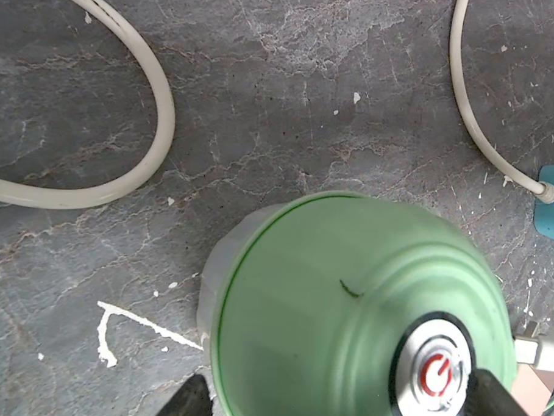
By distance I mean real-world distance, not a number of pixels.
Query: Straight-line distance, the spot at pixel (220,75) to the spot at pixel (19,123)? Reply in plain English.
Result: The spot at pixel (220,75) and the spot at pixel (19,123) sit about 3.2 inches from each other.
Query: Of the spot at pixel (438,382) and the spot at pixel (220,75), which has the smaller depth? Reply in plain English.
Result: Between the spot at pixel (438,382) and the spot at pixel (220,75), the lens is nearest to the spot at pixel (438,382).
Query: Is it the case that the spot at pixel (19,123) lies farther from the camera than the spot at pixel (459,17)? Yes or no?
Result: No.
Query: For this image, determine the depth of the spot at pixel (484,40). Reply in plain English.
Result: The spot at pixel (484,40) lies at roughly 10.4 inches from the camera.
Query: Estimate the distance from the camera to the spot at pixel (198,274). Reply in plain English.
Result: From where the picture was taken, the spot at pixel (198,274) is about 7.8 inches away.
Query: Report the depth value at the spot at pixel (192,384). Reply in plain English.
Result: The distance between the lens and the spot at pixel (192,384) is 3.8 inches.
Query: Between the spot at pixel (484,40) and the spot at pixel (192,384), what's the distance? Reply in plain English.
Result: The distance from the spot at pixel (484,40) to the spot at pixel (192,384) is 10.9 inches.
